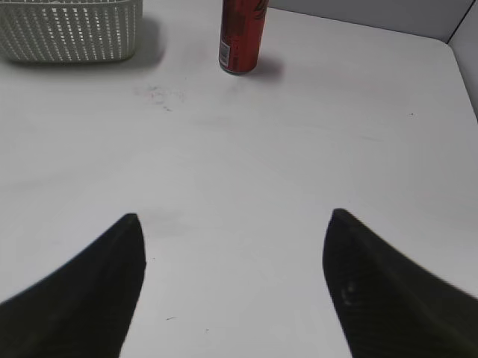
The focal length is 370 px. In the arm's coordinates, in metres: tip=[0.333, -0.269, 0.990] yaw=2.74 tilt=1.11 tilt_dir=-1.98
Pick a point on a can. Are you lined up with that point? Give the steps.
Can: at (240, 33)
Where the gripper would land if lowered straight down: below the image
Gap right in the image ≈ 0.014 m
Gap up in the image ≈ 0.358 m
Image right, in the arm's axes = (cos(yaw), sin(yaw)) = (cos(2.74), sin(2.74)) = (-0.920, 0.391)
Image up, in the arm's axes = (-sin(yaw), cos(yaw)) = (-0.391, -0.920)
Move = gap right * image right + gap up * image up = 0.014 * (-0.920, 0.391) + 0.358 * (-0.391, -0.920) = (-0.153, -0.324) m
Target = tip + move = (0.333, -0.269) + (-0.153, -0.324) = (0.180, -0.593) m
Distance to move = sqrt((-0.153)^2 + (-0.324)^2) = 0.358 m
Lined up (within 0.02 m)? 0.358 >= 0.02, so no
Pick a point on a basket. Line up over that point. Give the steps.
Basket: at (71, 30)
Where the gripper would land if lowered straight down: below the image
Gap right in the image ≈ -0.186 m
Gap up in the image ≈ 0.345 m
Image right, in the arm's axes = (cos(yaw), sin(yaw)) = (cos(2.74), sin(2.74)) = (-0.920, 0.391)
Image up, in the arm's axes = (-sin(yaw), cos(yaw)) = (-0.391, -0.920)
Move = gap right * image right + gap up * image up = -0.186 * (-0.920, 0.391) + 0.345 * (-0.391, -0.920) = (0.036, -0.390) m
Target = tip + move = (0.333, -0.269) + (0.036, -0.390) = (0.369, -0.659) m
Distance to move = sqrt(0.036^2 + (-0.390)^2) = 0.392 m
Already lined up (within 0.02 m)? 0.392 >= 0.02, so no
